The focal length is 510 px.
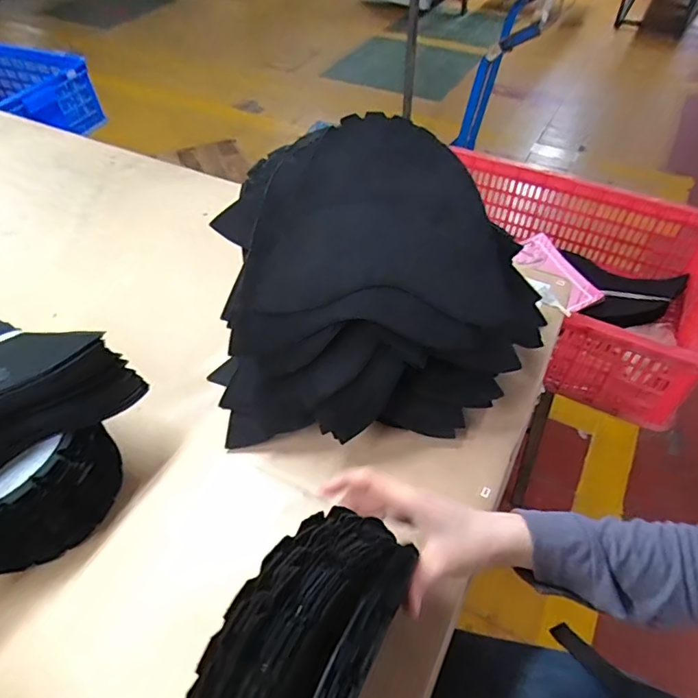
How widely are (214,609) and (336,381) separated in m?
0.240

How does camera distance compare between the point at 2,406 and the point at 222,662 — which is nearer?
the point at 222,662

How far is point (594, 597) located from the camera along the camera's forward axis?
405 millimetres

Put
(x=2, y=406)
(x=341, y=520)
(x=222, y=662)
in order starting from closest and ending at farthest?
(x=222, y=662)
(x=341, y=520)
(x=2, y=406)

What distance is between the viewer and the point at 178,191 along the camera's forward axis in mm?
886

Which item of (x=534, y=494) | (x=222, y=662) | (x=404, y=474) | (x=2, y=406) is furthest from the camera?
(x=534, y=494)

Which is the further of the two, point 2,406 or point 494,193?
point 494,193

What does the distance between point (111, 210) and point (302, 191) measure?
0.510 m

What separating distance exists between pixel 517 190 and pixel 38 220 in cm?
96.5

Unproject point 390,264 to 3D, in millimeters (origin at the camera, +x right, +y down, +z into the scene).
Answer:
(40, -81, 489)

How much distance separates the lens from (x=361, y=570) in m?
0.280

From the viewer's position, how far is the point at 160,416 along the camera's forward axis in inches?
23.49

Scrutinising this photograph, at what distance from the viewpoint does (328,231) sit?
0.503 meters

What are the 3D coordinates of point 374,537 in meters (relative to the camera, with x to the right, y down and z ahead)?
(0.015, 0.113, 0.305)

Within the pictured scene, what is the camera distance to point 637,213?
101.6 cm

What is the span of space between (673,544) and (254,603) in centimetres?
33.4

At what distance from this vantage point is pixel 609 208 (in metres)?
1.031

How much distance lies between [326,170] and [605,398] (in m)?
0.646

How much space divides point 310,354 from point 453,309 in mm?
149

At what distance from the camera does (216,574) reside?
0.491 m

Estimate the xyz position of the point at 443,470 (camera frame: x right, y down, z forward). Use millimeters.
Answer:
(101, 130, 549)

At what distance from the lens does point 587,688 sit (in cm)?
52.5

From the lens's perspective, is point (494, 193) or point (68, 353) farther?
point (494, 193)
